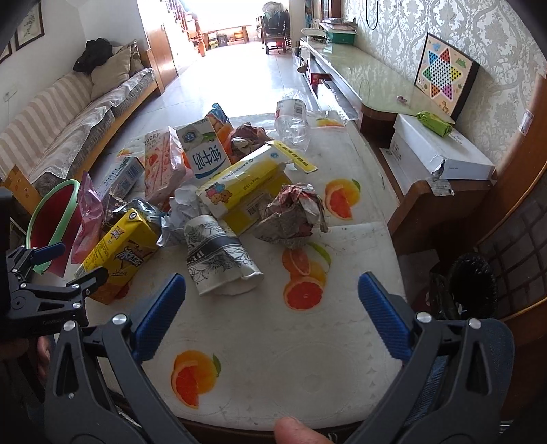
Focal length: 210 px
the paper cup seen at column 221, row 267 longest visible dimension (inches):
3.7
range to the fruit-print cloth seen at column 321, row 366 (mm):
163
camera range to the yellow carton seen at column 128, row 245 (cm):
20.7
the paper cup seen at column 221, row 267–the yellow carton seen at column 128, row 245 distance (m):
0.120
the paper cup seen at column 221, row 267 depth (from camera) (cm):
21.1
